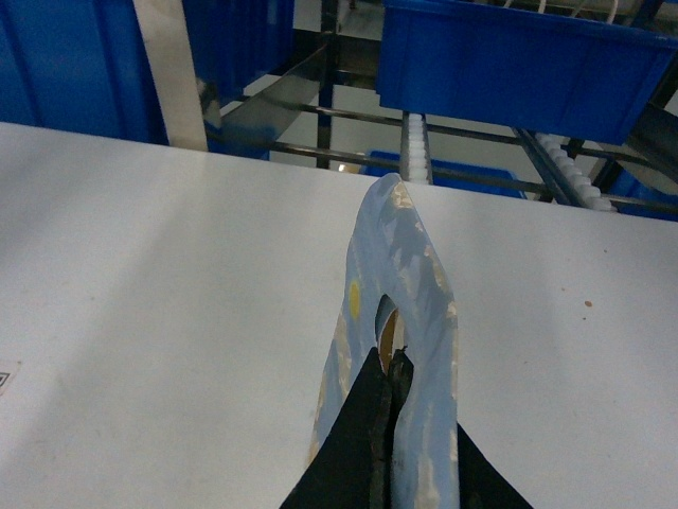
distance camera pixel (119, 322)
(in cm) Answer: 26.2 cm
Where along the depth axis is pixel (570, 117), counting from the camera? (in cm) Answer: 73.6 cm
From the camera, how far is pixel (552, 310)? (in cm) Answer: 29.6 cm
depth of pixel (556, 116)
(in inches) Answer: 29.0 in
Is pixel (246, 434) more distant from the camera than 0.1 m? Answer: yes
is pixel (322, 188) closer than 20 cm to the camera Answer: no
